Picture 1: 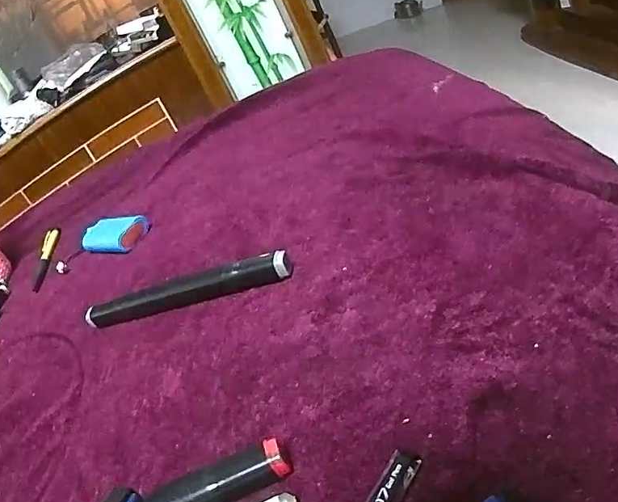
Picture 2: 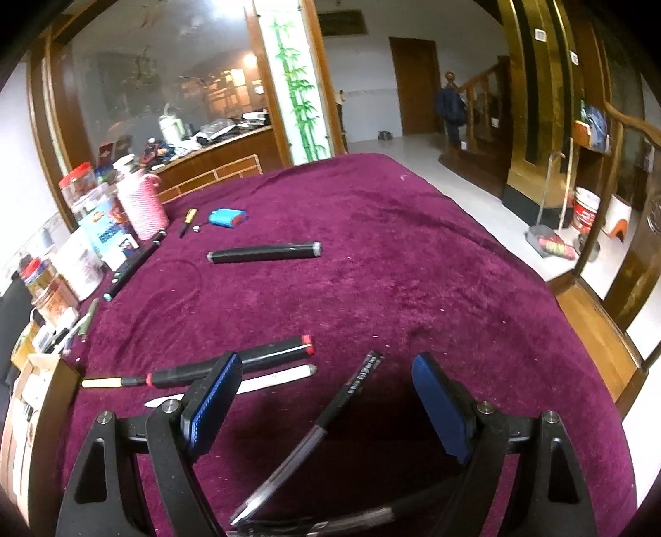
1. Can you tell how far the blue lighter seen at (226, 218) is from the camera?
Around 36.7 cm
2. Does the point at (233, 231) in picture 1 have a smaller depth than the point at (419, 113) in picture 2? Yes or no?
Yes
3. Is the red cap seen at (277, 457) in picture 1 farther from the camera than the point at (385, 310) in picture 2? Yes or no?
No
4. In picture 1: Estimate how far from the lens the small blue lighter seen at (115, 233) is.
Around 38.6 cm
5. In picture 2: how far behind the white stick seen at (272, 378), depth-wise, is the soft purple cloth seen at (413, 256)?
Around 7.8 cm
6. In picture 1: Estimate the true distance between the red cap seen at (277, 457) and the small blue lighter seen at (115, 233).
Around 28.3 cm
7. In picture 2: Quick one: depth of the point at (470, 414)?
Around 6.6 cm
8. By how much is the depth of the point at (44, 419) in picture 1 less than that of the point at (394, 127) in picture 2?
348.3 cm
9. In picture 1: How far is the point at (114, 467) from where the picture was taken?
Around 20.2 cm
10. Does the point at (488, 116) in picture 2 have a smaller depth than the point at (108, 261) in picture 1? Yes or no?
No
